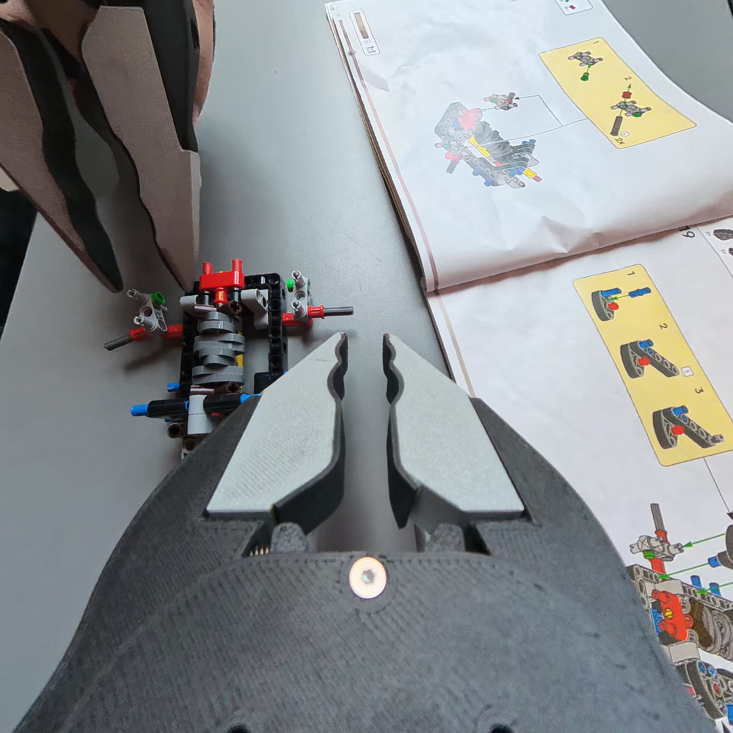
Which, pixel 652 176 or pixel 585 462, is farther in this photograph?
pixel 652 176

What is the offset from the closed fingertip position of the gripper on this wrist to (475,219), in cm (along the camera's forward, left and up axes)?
(1.9, -6.2, 6.8)

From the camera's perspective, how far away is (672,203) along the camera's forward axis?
0.541 feet

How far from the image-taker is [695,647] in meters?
0.124

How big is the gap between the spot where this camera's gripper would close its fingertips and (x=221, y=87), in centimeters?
23.7

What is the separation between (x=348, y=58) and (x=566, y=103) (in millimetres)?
155

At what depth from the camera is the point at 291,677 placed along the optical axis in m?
0.040

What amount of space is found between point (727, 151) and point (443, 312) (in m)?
0.177

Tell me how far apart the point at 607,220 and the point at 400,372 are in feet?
0.505

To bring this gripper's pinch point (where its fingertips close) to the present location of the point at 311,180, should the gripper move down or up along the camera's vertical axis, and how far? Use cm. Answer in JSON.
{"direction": "up", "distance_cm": 10.9}

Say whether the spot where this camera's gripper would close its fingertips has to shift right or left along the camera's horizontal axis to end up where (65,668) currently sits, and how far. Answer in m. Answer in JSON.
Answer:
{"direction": "left", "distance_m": 0.042}

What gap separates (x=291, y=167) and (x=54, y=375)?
0.193 meters

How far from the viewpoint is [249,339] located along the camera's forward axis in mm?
176

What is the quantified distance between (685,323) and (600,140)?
0.390 feet

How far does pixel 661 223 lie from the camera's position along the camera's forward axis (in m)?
0.166

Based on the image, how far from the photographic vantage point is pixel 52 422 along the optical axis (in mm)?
171

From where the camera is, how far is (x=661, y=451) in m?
0.144

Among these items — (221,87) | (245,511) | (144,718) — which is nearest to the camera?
(144,718)

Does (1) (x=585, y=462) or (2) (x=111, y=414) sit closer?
(1) (x=585, y=462)

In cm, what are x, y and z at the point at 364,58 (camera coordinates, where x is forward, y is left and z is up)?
(22.4, 0.1, 22.4)

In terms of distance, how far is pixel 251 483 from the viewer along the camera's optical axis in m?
0.069

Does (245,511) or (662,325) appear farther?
(662,325)

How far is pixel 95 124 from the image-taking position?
16.9 cm

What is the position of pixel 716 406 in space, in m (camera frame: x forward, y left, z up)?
(0.147, -0.167, -0.019)

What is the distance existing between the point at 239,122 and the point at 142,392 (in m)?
0.199

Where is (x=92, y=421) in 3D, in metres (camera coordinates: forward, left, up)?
(0.170, 0.151, -0.030)

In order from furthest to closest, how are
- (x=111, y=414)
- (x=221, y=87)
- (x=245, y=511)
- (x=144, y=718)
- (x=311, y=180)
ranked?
1. (x=221, y=87)
2. (x=311, y=180)
3. (x=111, y=414)
4. (x=245, y=511)
5. (x=144, y=718)
